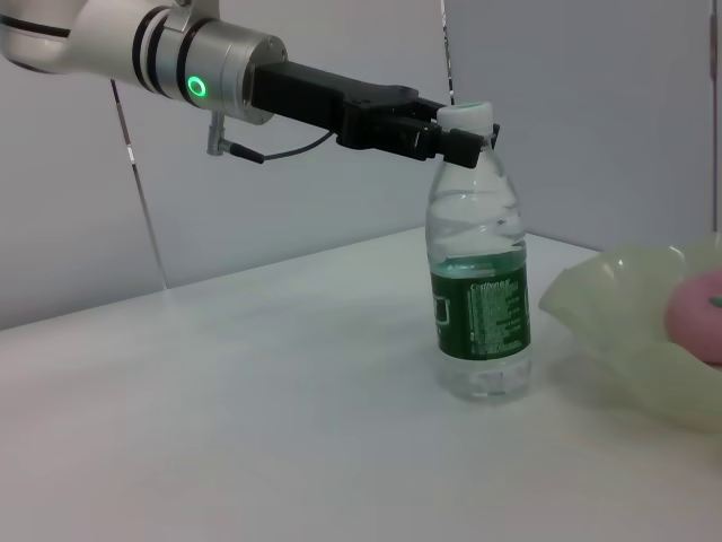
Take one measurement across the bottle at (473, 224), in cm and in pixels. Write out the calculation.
True size ≈ 17.7 cm
Edge pixels: (462, 106), (490, 397)
Apparent size = √((490 − 462)² + (397 − 106)²) = 292 px
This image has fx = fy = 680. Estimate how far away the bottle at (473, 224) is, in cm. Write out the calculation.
Distance from the camera = focal length × true size ÷ apparent size = 680 × 17.7 ÷ 292 = 41.2 cm
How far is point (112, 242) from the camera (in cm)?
76.8
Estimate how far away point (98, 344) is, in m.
0.636
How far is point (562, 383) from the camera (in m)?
0.442
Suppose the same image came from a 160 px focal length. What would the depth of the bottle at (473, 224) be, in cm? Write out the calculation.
Distance from the camera = focal length × true size ÷ apparent size = 160 × 17.7 ÷ 292 = 9.7 cm
